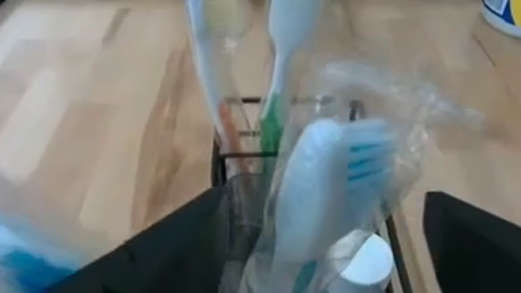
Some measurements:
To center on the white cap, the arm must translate right.
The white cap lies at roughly 16.9 centimeters from the camera.
